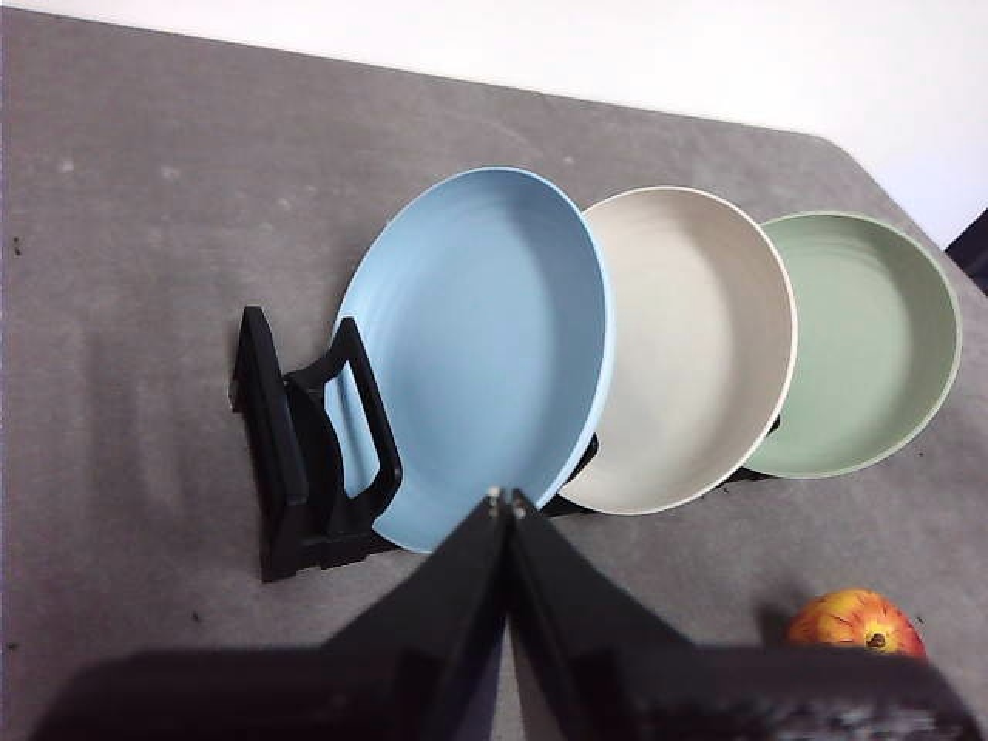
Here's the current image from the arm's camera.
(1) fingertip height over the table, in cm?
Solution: around 24.8cm
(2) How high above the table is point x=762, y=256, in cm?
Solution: around 18.0cm
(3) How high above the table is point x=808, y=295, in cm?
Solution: around 10.7cm
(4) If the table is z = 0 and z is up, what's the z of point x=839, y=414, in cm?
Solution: around 8.3cm
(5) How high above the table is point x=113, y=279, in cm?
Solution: around 0.0cm
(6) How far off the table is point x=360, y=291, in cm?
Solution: around 5.5cm
